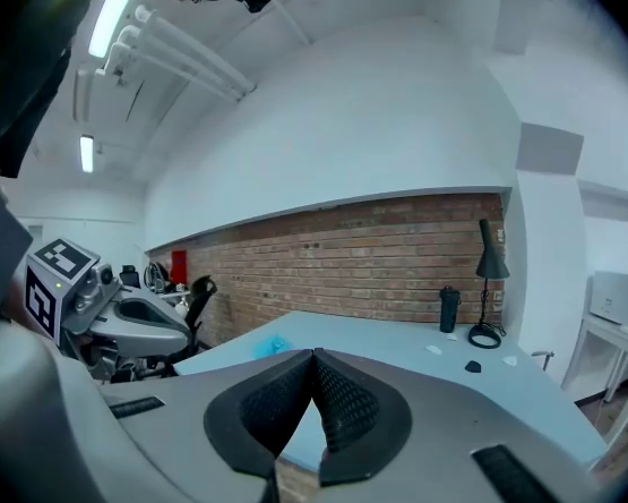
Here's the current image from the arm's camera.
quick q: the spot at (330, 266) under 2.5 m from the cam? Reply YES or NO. YES
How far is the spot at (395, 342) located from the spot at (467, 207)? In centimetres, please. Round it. 73
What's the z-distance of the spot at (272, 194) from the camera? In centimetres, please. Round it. 106
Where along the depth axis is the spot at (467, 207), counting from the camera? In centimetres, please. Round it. 67
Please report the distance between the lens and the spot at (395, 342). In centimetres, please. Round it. 60
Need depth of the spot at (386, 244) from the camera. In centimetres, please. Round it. 86
